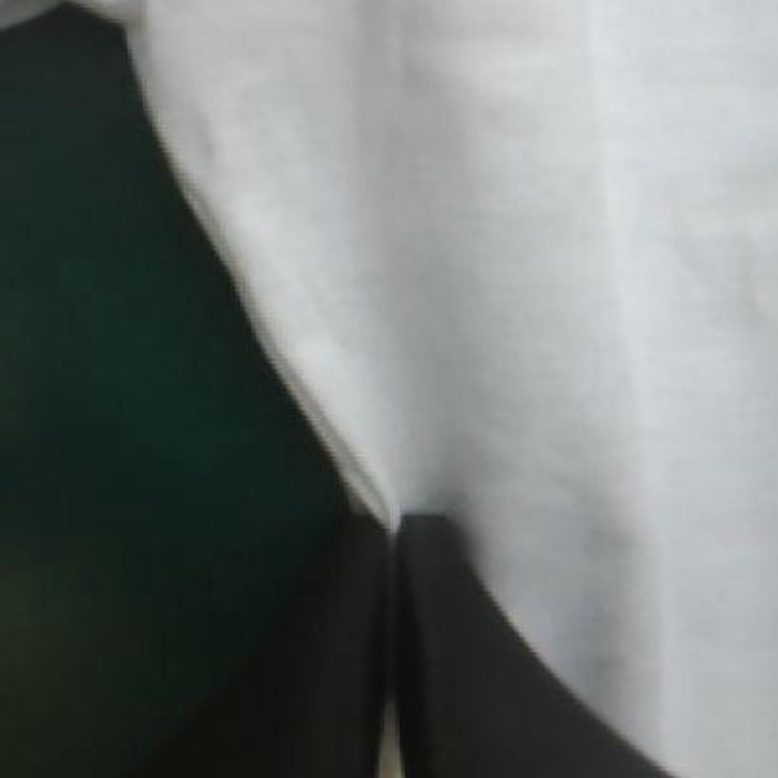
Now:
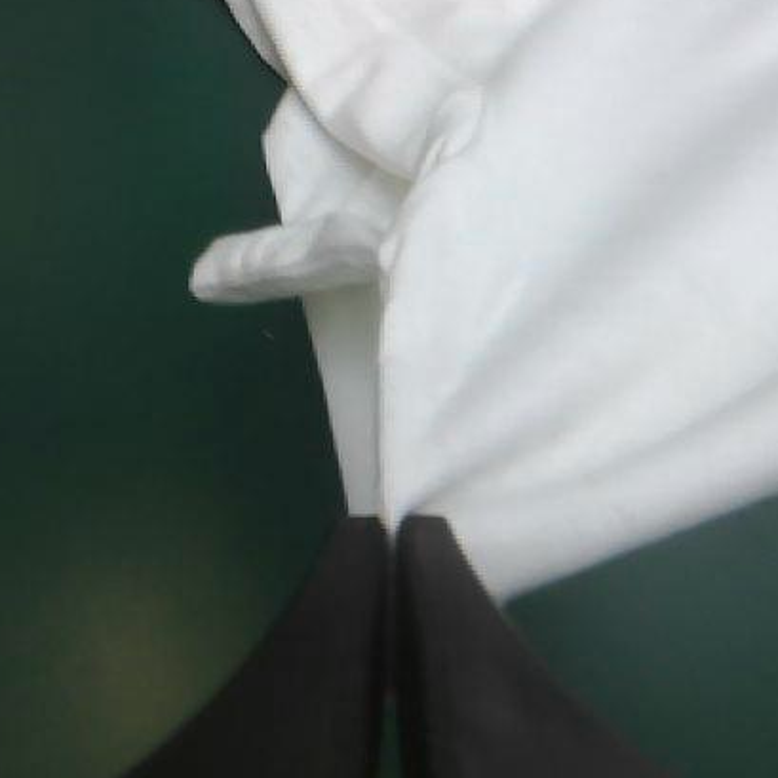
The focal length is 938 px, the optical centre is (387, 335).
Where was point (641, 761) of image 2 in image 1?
on the gripper
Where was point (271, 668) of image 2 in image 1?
on the gripper
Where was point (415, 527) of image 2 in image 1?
on the gripper
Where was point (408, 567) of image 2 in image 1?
on the gripper
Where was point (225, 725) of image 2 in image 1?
on the gripper
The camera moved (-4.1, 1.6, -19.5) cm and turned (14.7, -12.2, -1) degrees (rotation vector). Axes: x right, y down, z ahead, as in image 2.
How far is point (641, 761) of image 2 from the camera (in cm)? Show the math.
Same point in image 1: it moves with the camera, so can't triangulate
Estimated depth ~ 6.8 cm
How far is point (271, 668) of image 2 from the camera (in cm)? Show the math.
Same point in image 1: it moves with the camera, so can't triangulate
Estimated depth ~ 8.1 cm
